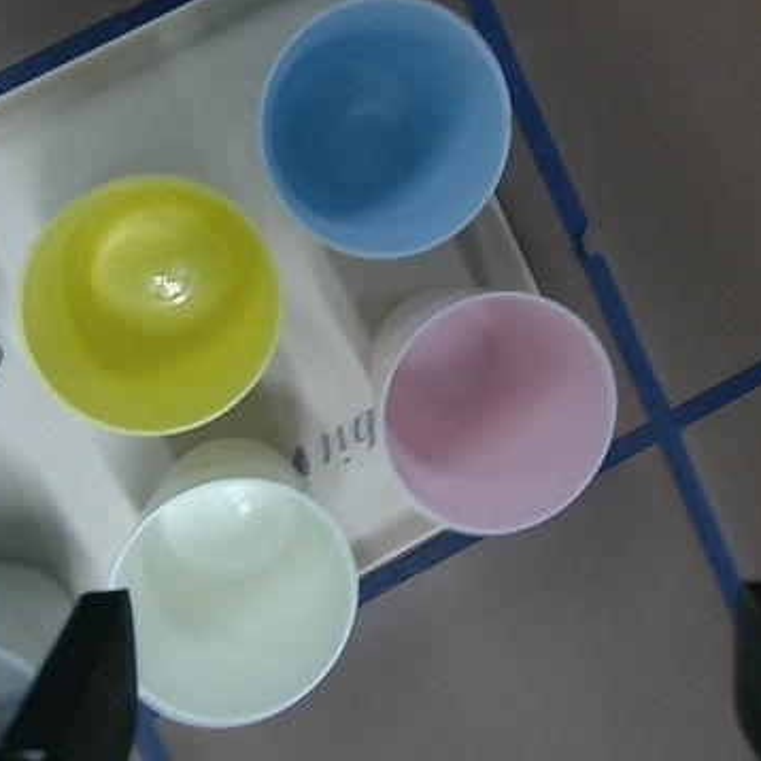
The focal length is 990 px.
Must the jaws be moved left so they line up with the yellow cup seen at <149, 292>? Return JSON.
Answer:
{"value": true}
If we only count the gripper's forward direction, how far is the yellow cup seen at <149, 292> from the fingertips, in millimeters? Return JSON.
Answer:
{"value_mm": 197}
